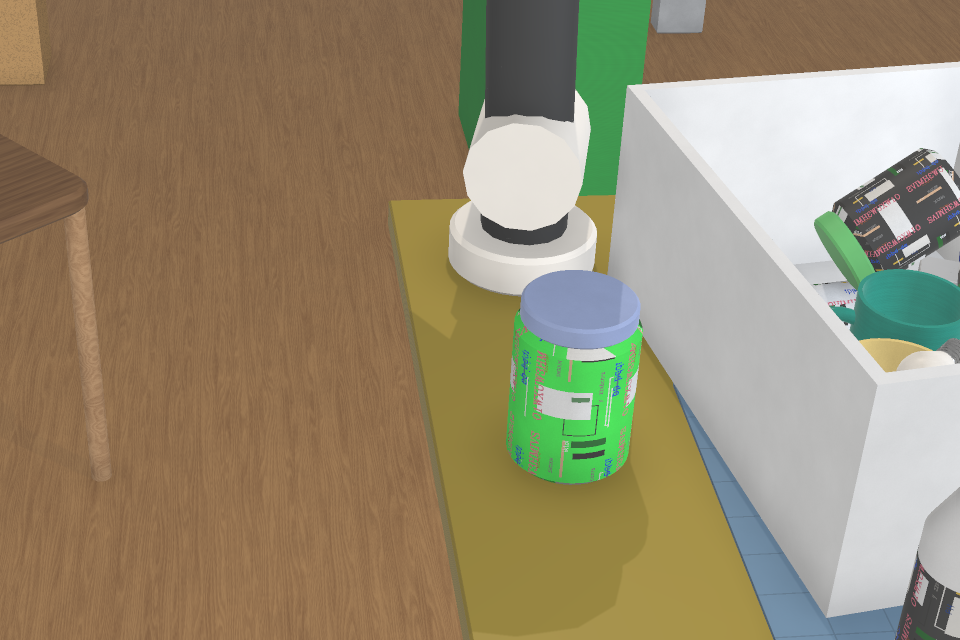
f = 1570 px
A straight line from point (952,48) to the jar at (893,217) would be 9.2 ft long.
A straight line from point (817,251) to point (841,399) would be 1.4 ft long.
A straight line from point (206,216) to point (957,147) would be 6.0 ft long.
